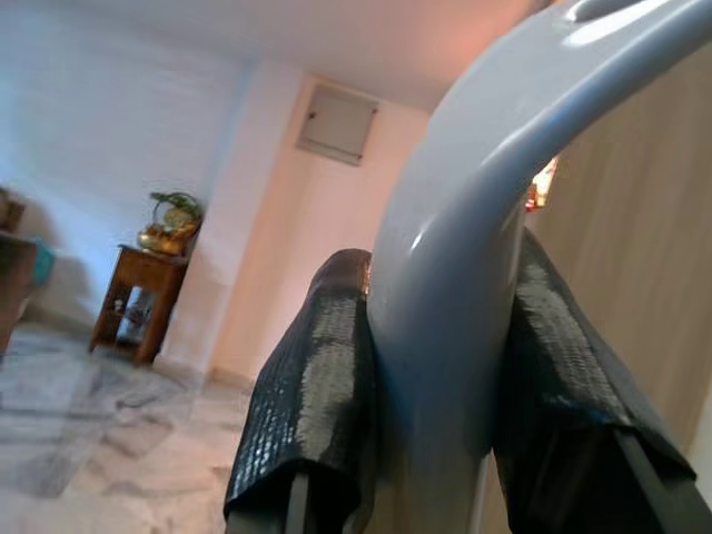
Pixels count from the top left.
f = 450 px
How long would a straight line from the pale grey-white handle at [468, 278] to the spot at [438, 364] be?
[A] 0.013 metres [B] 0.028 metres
A
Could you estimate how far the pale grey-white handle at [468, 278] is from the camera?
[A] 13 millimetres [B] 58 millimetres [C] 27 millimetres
B
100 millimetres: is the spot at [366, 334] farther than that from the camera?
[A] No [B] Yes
A
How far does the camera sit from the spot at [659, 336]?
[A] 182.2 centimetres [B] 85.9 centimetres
B
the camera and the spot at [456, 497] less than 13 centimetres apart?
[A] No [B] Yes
B
